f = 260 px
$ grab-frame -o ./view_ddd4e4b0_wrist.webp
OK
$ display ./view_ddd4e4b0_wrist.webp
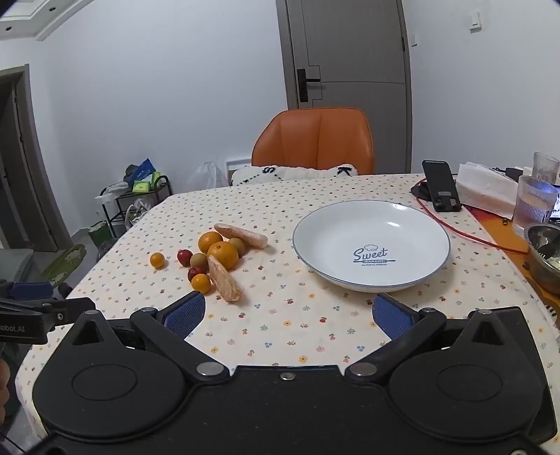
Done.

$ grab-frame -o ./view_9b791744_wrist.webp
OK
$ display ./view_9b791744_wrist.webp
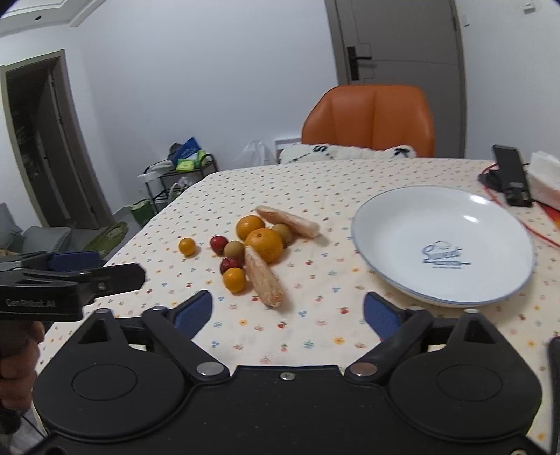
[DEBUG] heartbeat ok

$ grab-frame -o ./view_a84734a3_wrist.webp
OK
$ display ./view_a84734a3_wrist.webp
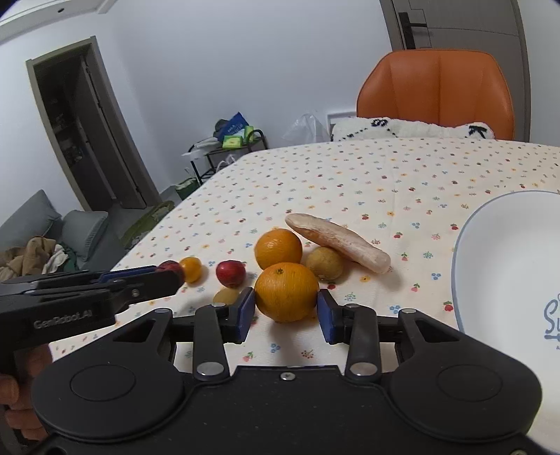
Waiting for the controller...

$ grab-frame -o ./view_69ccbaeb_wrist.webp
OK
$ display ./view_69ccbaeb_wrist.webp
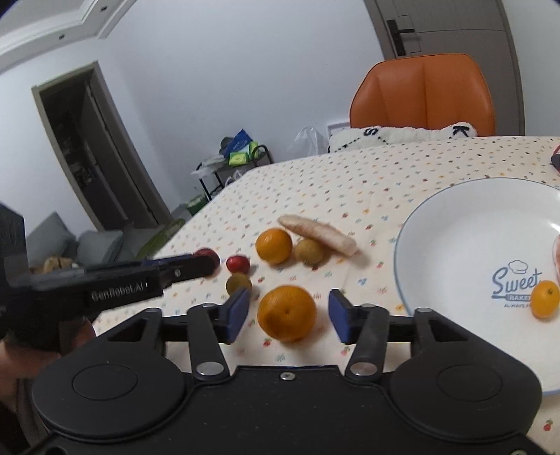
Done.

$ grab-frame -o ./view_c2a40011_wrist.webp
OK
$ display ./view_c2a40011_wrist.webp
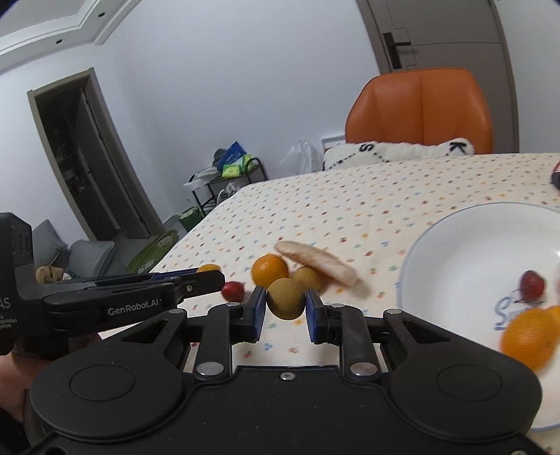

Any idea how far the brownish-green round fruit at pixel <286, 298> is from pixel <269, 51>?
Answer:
Around 181.2 cm.
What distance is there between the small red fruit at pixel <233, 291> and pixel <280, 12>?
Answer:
Around 178.0 cm.
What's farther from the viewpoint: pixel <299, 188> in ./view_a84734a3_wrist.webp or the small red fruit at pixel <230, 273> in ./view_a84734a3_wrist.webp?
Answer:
Pixel <299, 188> in ./view_a84734a3_wrist.webp.
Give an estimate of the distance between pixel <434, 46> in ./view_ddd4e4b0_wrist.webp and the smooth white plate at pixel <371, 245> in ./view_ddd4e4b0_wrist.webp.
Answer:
Around 146.5 cm.
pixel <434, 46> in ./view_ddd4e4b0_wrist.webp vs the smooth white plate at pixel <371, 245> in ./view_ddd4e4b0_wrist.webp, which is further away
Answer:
Pixel <434, 46> in ./view_ddd4e4b0_wrist.webp.
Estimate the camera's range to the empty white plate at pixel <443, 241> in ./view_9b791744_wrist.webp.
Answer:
Around 26.4 cm.
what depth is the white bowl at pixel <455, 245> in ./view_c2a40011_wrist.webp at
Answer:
Around 19.3 cm.
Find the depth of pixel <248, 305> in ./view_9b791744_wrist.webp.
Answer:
Around 24.8 cm.
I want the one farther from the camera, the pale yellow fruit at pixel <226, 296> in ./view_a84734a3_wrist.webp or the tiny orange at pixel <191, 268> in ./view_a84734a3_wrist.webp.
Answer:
The tiny orange.
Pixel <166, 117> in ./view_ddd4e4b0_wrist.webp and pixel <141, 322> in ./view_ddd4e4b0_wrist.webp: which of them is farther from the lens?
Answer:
Pixel <166, 117> in ./view_ddd4e4b0_wrist.webp.
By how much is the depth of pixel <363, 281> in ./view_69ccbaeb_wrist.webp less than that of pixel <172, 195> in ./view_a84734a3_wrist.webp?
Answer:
236.5 cm.
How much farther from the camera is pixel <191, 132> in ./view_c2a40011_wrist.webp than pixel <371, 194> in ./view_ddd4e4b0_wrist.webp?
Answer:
151.9 cm.
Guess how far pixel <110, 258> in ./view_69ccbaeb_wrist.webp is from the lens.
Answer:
Around 131.9 cm.
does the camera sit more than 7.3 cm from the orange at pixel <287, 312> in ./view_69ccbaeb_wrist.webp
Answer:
Yes.
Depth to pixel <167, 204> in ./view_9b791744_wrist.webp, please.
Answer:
Around 222.0 cm.
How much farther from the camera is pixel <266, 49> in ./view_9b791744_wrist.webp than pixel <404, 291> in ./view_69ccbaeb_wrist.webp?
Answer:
130.1 cm.
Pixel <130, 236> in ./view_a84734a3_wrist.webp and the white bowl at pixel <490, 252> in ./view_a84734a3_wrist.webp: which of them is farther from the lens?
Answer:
Pixel <130, 236> in ./view_a84734a3_wrist.webp.
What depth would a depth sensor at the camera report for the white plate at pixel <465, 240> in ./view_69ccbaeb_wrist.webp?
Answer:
Around 18.9 cm.
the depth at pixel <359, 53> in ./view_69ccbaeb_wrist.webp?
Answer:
Around 128.4 cm.
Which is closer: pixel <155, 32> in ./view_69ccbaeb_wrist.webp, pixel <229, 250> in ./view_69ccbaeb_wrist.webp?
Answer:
Pixel <229, 250> in ./view_69ccbaeb_wrist.webp.
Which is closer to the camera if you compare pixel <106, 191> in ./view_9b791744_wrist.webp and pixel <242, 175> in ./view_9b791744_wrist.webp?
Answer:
Pixel <242, 175> in ./view_9b791744_wrist.webp.
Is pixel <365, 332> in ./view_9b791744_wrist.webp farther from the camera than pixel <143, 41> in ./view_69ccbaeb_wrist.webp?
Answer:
No.
